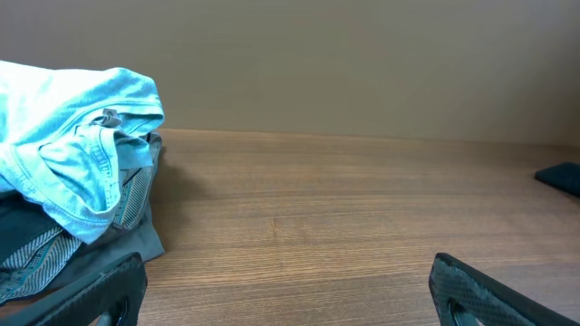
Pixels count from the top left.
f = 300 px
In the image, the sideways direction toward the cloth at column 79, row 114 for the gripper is left.
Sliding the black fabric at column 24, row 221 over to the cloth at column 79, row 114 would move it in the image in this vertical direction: up.
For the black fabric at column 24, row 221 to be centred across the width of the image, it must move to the right.
